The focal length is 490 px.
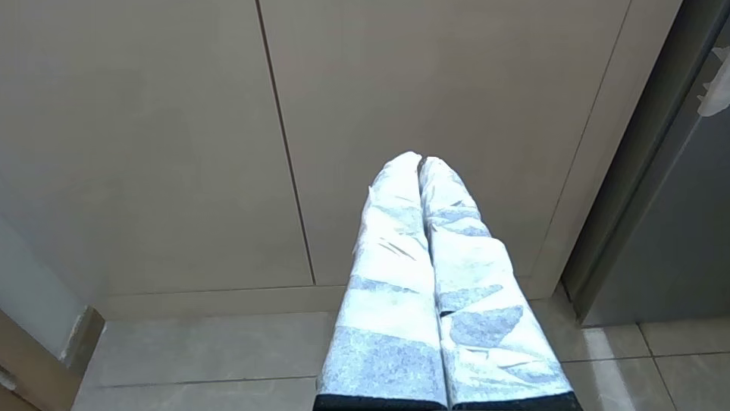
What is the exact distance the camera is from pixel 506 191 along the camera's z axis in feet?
2.94

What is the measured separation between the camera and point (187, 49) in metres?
0.66

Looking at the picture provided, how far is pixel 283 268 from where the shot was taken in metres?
1.06

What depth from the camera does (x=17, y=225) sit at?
89.0cm

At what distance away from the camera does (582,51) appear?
68.2 cm

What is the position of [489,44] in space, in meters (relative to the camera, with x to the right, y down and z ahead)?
(0.167, -0.217, 0.669)

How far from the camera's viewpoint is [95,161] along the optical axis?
79.2 centimetres

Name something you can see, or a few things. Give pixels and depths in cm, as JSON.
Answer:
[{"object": "cabinet doors", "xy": [419, 35], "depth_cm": 65.6}, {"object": "tiled floor", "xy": [208, 375], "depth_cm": 109.4}]

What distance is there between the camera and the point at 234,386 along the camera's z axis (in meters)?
1.08

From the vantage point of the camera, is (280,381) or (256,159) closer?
(256,159)

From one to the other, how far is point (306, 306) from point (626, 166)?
0.74m

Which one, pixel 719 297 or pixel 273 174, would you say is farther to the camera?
pixel 719 297

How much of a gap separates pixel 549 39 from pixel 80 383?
112.9 centimetres

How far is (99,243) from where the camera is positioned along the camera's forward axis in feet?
3.10

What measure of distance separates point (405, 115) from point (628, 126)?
38.8cm

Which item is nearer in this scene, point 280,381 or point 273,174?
point 273,174

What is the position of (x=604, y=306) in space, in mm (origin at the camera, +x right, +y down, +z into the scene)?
(511, 215, 1063)

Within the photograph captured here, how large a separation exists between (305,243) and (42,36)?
546 mm
